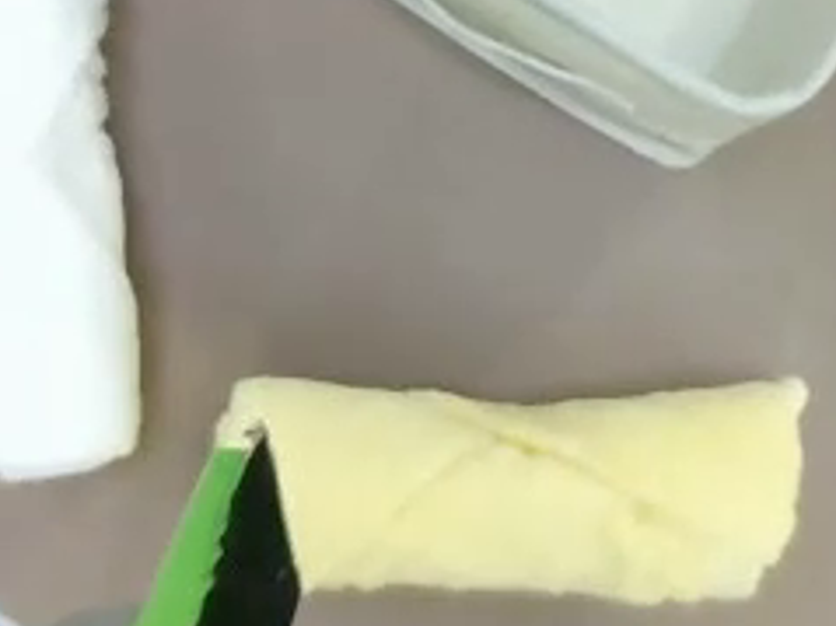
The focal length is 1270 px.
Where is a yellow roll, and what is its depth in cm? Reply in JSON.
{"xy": [648, 498], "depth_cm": 44.9}
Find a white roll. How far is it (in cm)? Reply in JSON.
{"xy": [26, 306], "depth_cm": 41.8}
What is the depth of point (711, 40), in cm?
54.9
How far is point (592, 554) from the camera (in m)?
0.445
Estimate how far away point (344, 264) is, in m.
0.516
